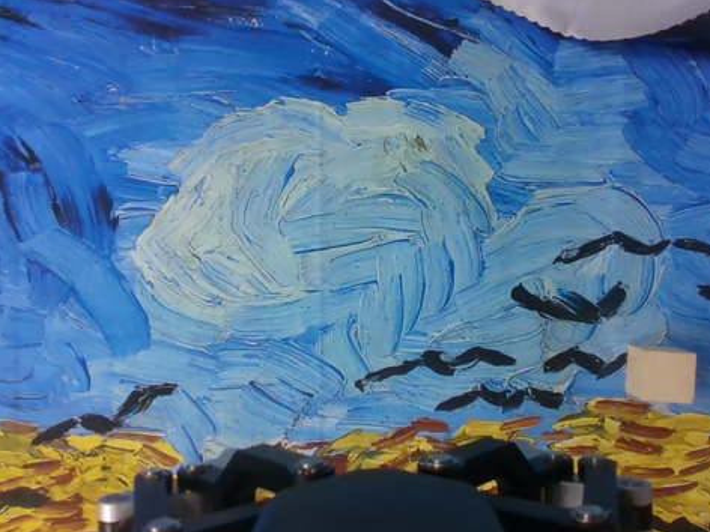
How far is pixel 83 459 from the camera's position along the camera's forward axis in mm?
431

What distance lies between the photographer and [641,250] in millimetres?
419

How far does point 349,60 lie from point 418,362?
0.194m

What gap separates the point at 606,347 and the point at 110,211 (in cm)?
32.1

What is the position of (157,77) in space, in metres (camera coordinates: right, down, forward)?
(-0.122, -0.117, 0.427)

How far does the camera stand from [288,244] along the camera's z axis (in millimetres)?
426

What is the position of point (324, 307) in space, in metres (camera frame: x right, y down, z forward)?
(-0.019, 0.026, 0.426)

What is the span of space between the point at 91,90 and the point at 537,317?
0.311 metres

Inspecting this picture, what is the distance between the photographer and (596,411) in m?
0.421

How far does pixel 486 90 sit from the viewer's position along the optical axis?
0.421 m

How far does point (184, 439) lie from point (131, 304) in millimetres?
90

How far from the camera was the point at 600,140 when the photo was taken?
0.419 metres

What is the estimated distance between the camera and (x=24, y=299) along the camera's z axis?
0.431 m

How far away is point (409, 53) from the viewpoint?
1.385ft

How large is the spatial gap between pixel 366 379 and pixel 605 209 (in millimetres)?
184

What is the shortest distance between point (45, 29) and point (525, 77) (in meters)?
0.298

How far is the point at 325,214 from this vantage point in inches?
16.74

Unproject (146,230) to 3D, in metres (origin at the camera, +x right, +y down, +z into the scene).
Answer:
(-0.129, -0.022, 0.429)
